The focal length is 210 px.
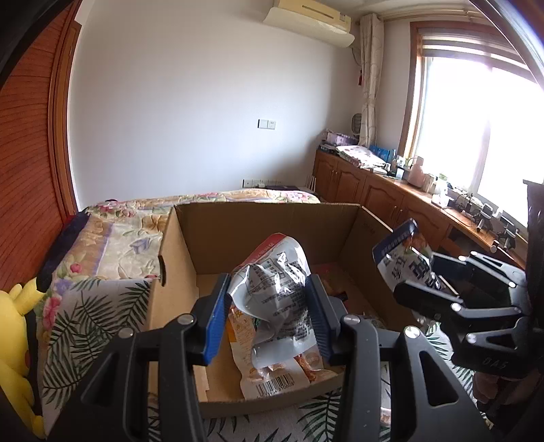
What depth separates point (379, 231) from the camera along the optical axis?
29.4 cm

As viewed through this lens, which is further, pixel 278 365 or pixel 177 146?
pixel 177 146

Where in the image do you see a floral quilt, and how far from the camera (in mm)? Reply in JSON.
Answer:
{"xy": [112, 238], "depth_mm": 686}

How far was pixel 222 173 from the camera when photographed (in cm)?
187.1

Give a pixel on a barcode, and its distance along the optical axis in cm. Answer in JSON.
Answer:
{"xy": [273, 383], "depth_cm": 16.9}

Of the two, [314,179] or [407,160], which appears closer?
[407,160]

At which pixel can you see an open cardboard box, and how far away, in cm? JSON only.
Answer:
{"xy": [268, 221], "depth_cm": 30.0}

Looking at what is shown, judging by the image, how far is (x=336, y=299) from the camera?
0.09m

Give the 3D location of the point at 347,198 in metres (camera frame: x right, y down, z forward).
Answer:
(0.667, -0.245, 1.720)

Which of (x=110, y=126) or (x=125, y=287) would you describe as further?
(x=110, y=126)

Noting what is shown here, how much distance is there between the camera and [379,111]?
158.3 centimetres

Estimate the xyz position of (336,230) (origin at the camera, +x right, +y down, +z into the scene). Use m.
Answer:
(0.114, 0.007, 0.346)

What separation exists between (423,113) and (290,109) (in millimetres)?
1265

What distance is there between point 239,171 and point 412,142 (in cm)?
164.3

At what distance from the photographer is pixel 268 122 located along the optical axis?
1.75m

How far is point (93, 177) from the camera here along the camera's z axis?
1.37m

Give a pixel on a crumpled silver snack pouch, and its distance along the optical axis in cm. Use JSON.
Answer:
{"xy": [275, 282], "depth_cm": 10.8}

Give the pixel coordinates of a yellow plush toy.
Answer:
(17, 326)

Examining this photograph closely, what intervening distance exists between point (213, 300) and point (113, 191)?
6.779ft

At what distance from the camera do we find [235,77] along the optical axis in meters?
1.43

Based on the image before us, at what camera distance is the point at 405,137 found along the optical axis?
1.41 meters

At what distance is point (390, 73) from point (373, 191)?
48.30 inches
